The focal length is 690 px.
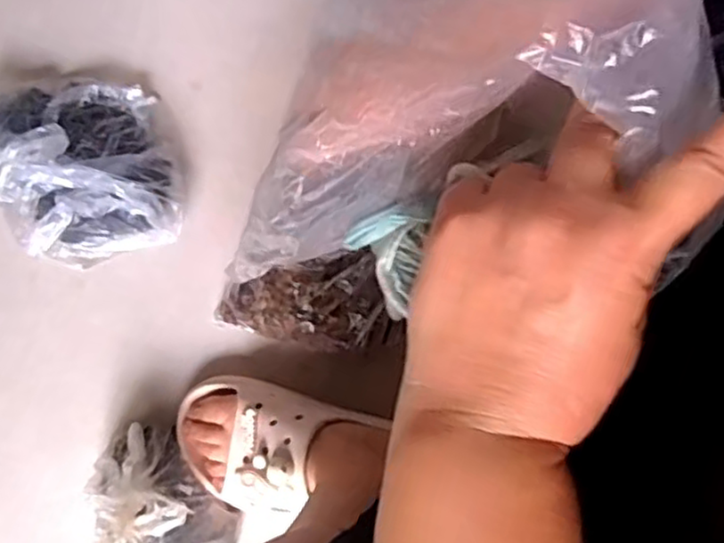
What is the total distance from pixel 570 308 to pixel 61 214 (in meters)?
0.486

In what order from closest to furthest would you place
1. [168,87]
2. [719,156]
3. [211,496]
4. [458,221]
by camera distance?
[719,156] → [458,221] → [211,496] → [168,87]

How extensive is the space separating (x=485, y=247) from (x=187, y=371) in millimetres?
457

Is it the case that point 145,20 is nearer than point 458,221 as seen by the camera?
No

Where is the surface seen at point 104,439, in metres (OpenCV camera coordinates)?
(-0.234, 0.153, 0.618)

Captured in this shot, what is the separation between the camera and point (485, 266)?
0.232m

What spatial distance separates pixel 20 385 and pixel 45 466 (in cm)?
7.8

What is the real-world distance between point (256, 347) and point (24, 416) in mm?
226

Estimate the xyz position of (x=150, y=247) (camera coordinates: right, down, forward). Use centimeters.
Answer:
(-19.9, -2.3, 63.6)

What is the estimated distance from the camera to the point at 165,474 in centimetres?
58.4

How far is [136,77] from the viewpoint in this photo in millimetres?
679

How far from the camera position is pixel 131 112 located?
65.5cm

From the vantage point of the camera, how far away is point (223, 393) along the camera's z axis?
60.7 cm

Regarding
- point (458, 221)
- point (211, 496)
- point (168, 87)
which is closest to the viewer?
point (458, 221)

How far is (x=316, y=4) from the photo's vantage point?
715 mm

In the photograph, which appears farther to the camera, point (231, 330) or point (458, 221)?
point (231, 330)

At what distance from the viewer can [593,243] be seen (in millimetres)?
220

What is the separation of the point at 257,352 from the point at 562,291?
0.451 m

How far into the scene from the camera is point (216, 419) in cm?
59.5

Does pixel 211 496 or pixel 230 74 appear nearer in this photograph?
pixel 211 496

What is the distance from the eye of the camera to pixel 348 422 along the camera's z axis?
1.930ft

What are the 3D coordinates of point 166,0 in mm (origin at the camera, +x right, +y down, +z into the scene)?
(-204, -285, 700)

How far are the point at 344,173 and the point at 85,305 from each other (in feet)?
1.337
